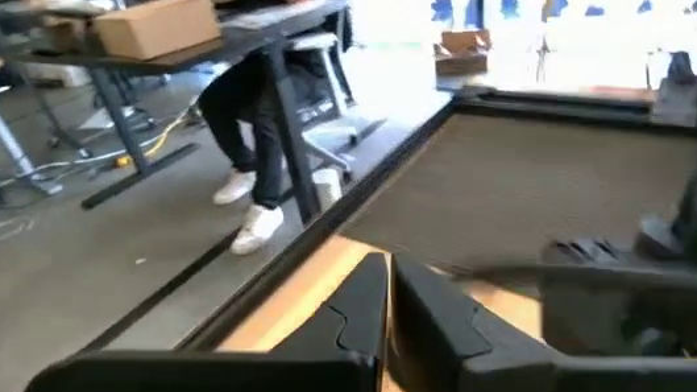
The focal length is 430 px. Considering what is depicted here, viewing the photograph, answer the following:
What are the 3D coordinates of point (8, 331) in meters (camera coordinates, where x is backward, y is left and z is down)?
(-1.604, 1.292, 0.516)

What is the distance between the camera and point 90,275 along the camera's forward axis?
1.821 m

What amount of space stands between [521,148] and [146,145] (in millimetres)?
2874

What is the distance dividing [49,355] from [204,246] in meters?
0.660

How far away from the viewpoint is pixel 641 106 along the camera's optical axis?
0.624 meters

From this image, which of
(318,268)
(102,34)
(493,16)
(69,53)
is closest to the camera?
(318,268)

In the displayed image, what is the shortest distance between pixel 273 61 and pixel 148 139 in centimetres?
208.4

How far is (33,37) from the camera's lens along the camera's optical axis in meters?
1.595

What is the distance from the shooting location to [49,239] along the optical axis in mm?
2122

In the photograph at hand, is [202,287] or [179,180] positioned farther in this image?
[179,180]

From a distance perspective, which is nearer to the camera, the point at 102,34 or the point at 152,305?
the point at 102,34

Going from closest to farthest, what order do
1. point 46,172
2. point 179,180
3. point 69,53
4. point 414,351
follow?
point 414,351
point 69,53
point 179,180
point 46,172

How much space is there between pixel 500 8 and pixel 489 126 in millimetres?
3159

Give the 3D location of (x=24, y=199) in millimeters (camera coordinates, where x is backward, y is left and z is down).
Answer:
(-2548, 1950, 24)

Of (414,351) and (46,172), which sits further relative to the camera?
(46,172)

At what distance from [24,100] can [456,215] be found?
3.850 meters

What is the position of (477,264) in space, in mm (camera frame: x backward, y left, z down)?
(-433, -132, 70)

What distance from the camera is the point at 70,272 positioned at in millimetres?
1855

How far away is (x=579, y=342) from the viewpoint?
7.69 inches

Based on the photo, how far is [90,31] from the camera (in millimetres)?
1437

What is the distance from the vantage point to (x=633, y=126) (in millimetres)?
597

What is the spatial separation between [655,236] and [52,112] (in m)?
3.726

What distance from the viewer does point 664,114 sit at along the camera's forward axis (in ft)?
1.919
